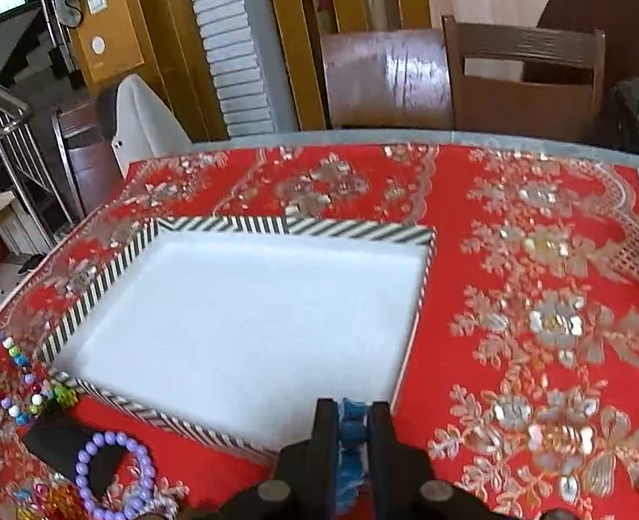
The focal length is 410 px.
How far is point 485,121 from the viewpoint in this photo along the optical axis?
855 millimetres

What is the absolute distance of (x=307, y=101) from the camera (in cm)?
117.0

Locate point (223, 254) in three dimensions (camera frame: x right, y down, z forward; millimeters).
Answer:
(-105, -7, 437)

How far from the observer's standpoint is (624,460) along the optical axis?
0.180 meters

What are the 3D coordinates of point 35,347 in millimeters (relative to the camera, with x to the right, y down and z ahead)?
(-343, 92, 388)

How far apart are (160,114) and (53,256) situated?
62.0 centimetres

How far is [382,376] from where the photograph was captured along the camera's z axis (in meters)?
0.276

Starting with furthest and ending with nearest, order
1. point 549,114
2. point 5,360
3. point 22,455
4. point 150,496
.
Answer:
point 549,114
point 5,360
point 22,455
point 150,496

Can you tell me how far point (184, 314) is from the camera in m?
0.371

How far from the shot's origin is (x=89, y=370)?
0.335 m

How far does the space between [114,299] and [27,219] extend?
2437mm

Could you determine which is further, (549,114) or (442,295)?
(549,114)

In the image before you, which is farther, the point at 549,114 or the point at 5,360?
the point at 549,114

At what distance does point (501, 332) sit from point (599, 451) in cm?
12.2

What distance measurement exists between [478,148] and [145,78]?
3.671ft

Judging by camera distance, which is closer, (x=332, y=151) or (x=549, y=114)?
(x=332, y=151)

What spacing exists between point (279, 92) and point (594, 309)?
47.51 inches

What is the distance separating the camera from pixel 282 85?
4.177 ft

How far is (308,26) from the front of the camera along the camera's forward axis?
40.29 inches

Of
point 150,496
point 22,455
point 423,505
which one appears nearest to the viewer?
point 423,505

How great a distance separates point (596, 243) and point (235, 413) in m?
0.378

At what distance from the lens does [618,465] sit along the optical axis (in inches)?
7.06

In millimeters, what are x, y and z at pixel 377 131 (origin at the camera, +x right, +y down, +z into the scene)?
(95, -221, 659)
